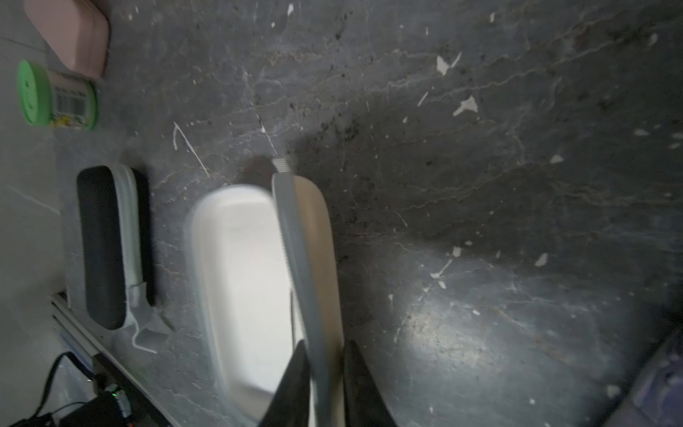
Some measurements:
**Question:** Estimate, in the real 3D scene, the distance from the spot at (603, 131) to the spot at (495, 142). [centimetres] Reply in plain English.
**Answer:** The 3D distance between the spot at (603, 131) and the spot at (495, 142) comes to 3.8 centimetres.

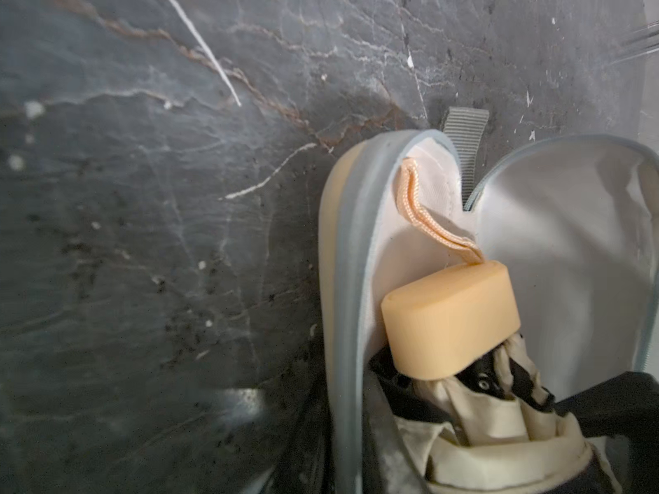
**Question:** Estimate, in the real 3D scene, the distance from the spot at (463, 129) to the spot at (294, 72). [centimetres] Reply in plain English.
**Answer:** The 3D distance between the spot at (463, 129) and the spot at (294, 72) comes to 9.3 centimetres.

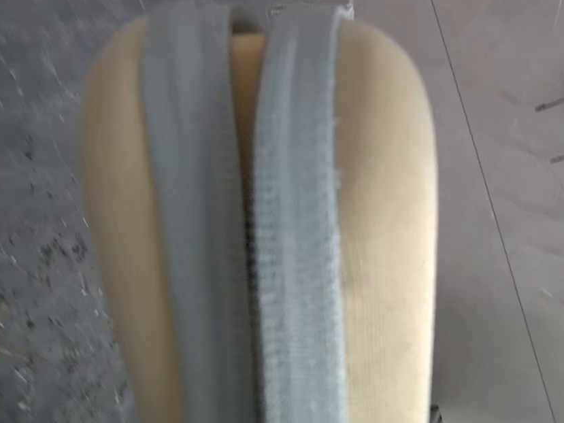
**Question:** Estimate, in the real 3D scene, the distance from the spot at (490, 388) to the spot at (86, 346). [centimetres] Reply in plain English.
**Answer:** The 3D distance between the spot at (490, 388) and the spot at (86, 346) comes to 69.3 centimetres.

